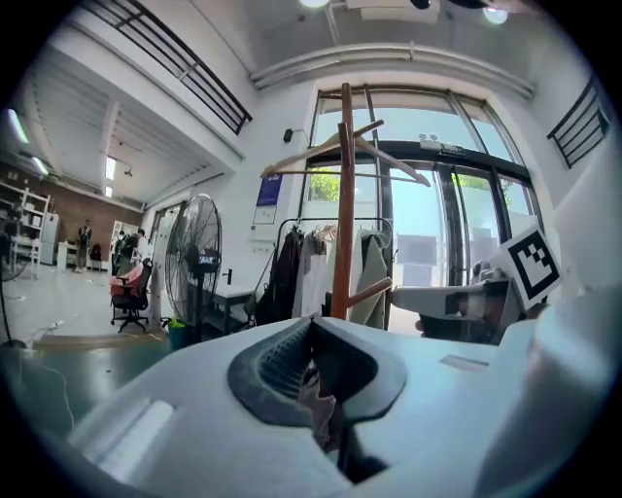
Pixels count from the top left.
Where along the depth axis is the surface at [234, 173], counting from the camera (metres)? Approx. 1.92 metres
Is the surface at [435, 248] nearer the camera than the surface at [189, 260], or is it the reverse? The surface at [189, 260]
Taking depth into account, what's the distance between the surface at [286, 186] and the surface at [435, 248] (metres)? Approx. 1.74 metres
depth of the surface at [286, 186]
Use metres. Approx. 1.54 metres
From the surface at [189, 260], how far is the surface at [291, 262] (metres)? Approx. 0.68 metres
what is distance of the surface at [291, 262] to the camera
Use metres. Approx. 1.10 metres
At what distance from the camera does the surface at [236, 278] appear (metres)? Approx. 1.58 metres
